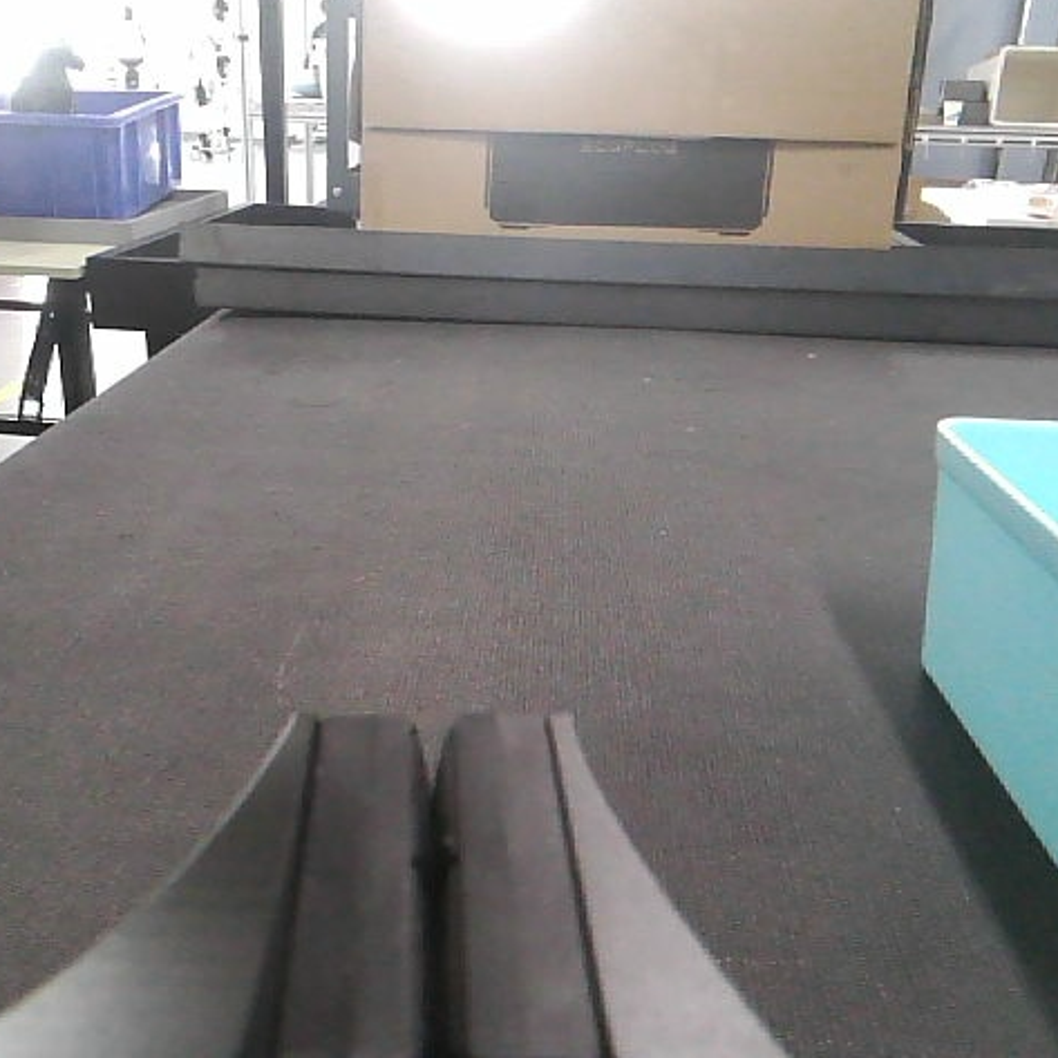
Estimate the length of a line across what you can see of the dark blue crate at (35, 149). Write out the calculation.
True size: about 12.7 cm
Edges: (35, 112), (35, 215)
Apparent size = 215 - 112 = 103 px
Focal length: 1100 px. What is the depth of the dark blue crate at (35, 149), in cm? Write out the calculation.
Depth = focal length * true size / apparent size = 1100 * 12.7 / 103 = 135.6 cm
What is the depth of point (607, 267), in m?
0.968
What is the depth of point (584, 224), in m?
0.982
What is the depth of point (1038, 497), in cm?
42.4
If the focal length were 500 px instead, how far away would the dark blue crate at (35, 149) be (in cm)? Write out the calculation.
Depth = focal length * true size / apparent size = 500 * 12.7 / 103 = 61.7 cm
